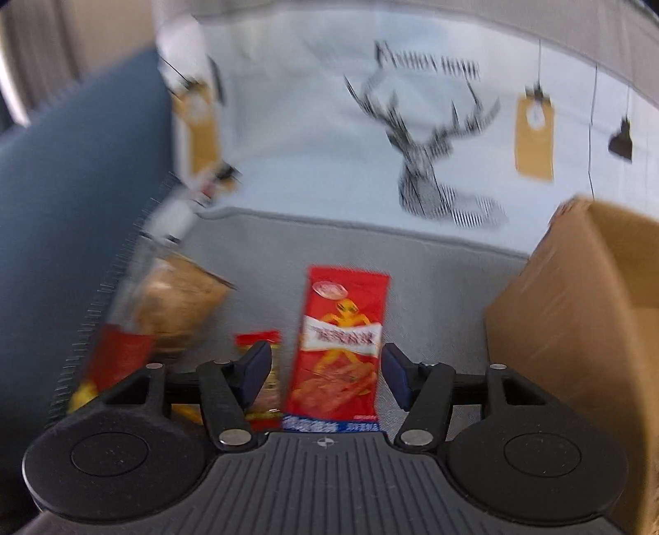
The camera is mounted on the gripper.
Is pixel (533, 262) at a shallower depth than pixel (373, 146)?
(a) Yes
(b) No
=> a
closer one? pixel (253, 329) / pixel (561, 429)
(a) pixel (561, 429)
(b) pixel (253, 329)
=> a
Along the optical axis, what's the offset from pixel (550, 266) to pixel (181, 180)?
(a) 3.0 cm
(b) 14.0 cm
(c) 30.3 cm
(d) 6.4 cm
=> b
